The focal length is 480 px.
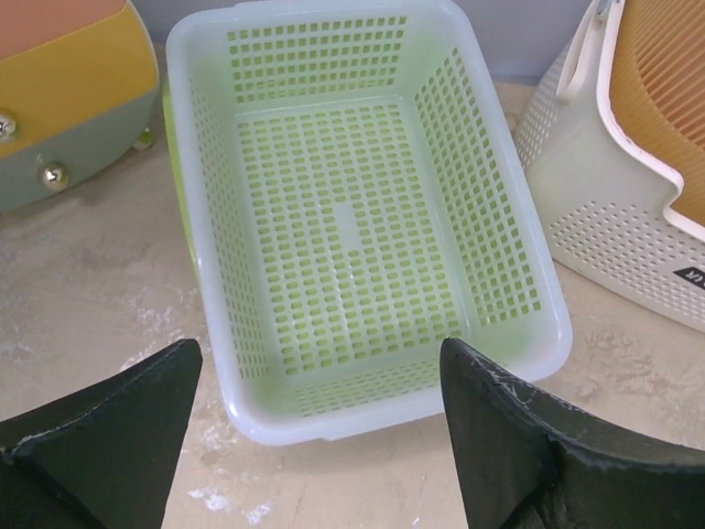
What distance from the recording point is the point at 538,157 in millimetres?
406

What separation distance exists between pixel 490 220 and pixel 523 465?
1.151 feet

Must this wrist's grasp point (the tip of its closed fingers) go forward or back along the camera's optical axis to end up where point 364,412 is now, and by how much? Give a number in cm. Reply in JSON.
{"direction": "forward", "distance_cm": 17.8}

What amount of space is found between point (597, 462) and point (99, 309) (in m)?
0.438

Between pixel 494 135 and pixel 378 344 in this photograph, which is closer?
pixel 494 135

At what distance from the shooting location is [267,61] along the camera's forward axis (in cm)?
43.5

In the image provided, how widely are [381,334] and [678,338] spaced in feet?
1.049

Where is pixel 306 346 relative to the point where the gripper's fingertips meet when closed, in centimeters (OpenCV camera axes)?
(-3.2, 4.9, 27.9)

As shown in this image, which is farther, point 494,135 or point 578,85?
point 494,135

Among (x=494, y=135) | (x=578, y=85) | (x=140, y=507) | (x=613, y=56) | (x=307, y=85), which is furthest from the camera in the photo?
(x=307, y=85)

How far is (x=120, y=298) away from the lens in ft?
1.387

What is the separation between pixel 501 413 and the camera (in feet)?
0.320

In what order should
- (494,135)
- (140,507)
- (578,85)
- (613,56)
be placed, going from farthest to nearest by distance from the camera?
1. (494,135)
2. (578,85)
3. (613,56)
4. (140,507)

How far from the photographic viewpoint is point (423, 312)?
1.482 feet

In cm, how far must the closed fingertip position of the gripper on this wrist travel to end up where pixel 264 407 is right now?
21.4

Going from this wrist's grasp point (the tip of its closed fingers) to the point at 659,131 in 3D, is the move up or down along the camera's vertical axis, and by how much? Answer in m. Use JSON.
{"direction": "up", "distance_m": 0.114}

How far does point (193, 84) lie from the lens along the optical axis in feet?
1.285

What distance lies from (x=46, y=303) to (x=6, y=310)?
33mm

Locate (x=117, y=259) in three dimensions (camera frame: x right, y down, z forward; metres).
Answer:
(-0.216, -0.005, 0.431)

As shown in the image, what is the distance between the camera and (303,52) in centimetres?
43.8

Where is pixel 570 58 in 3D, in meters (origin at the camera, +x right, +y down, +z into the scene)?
(0.176, -0.166, 0.385)

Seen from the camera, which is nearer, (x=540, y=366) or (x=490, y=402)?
(x=490, y=402)

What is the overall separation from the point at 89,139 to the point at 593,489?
16.65 inches

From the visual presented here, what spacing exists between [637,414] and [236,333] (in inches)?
15.77

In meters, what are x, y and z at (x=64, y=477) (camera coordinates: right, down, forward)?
(-0.042, 0.031, 0.068)

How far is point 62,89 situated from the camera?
32.2 centimetres

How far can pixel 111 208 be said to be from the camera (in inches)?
17.40
